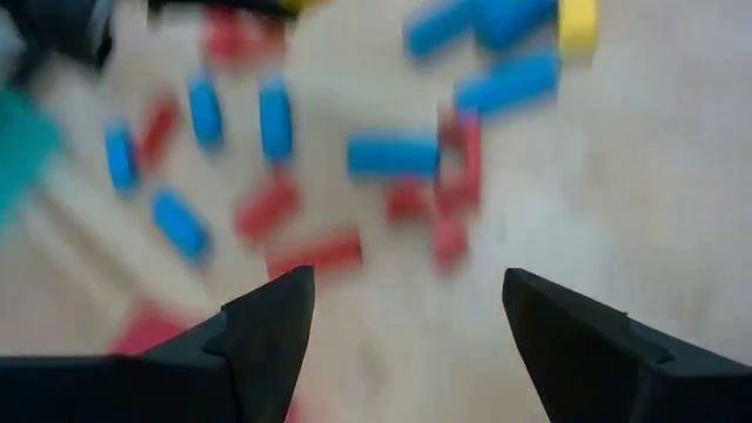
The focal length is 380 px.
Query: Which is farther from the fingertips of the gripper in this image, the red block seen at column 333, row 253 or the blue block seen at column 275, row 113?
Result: the blue block
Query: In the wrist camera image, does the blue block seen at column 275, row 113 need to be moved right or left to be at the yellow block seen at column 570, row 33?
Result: right
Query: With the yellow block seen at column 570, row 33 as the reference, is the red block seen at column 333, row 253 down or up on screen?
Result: down
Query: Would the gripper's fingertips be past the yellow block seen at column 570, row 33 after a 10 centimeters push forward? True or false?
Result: false
